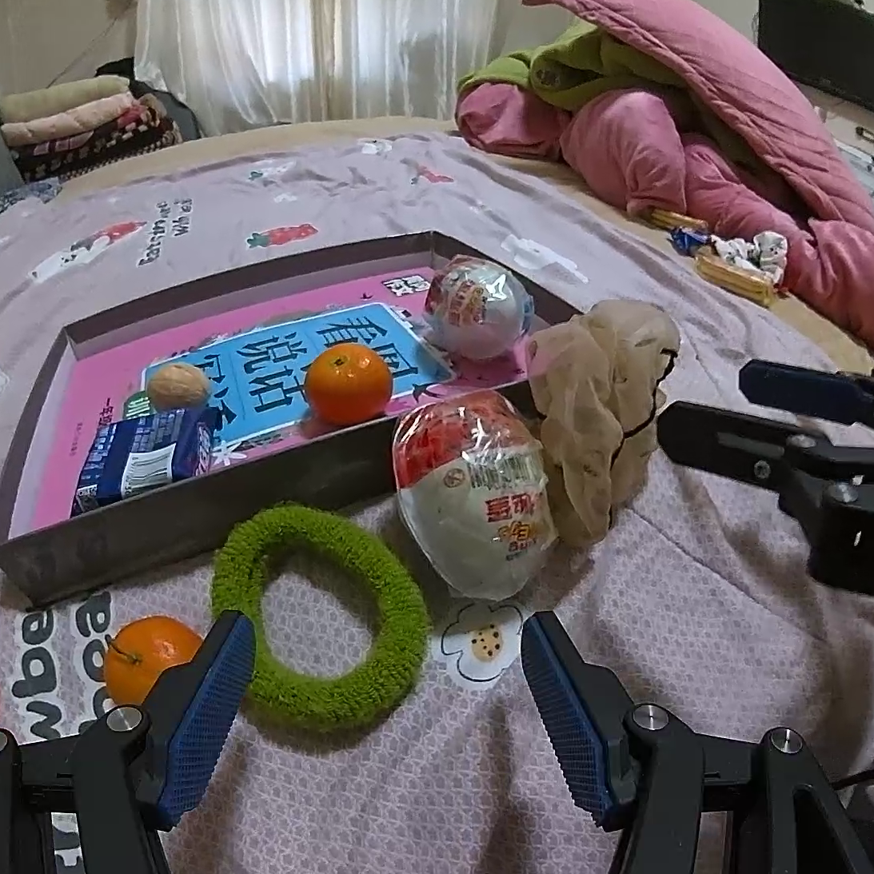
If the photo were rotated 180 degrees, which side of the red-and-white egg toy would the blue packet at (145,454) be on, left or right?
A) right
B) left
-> A
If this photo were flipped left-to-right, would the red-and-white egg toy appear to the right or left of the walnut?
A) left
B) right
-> A
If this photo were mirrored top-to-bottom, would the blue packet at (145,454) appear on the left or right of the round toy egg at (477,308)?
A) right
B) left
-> B
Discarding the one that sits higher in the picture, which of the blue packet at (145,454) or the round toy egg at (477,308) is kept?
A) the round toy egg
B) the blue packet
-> B
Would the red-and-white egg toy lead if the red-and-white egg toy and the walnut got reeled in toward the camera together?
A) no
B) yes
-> B
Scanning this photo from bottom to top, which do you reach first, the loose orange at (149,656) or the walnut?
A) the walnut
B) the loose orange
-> B
